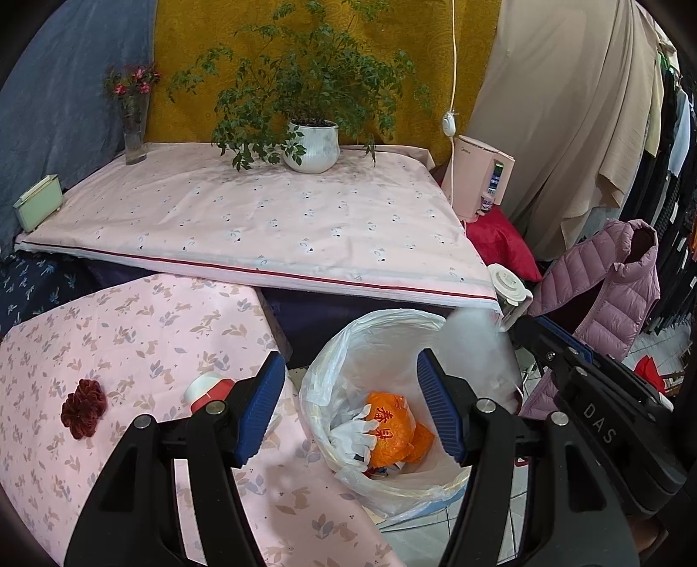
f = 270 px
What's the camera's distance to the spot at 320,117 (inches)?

~25.9 in

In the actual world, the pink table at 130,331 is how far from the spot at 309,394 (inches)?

~11.4 in

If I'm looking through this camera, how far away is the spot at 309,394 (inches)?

~10.7 in

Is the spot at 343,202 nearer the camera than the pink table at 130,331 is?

no

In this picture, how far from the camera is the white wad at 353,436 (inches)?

~16.1 in

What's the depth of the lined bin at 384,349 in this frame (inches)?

~16.0 in

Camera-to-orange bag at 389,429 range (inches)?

~15.8 in

